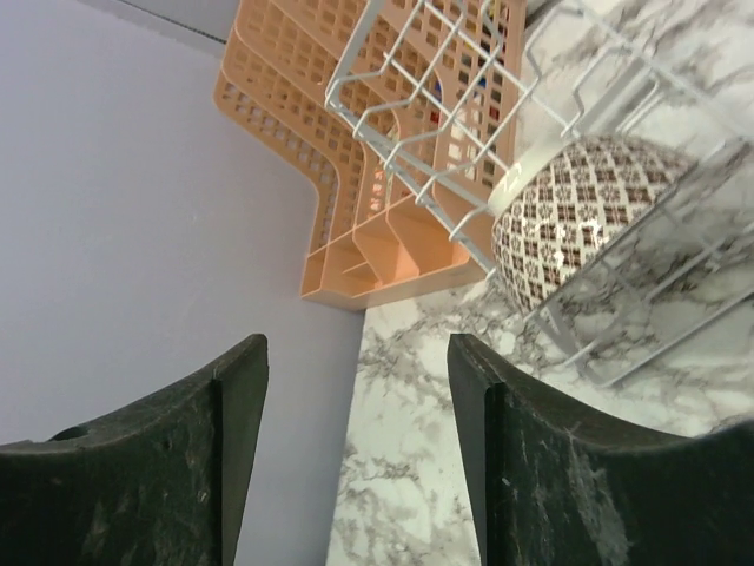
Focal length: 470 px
[request] Suppose the robot wants the brown patterned bowl at (x=574, y=193) to leave its view as fast as possible. Should it rotate the camera right or left?
[reply] Left
[request] To push the brown patterned bowl at (x=574, y=193) off the farther of the photo's left and right edges, which side of it do I poke, left or right?
[reply] Right
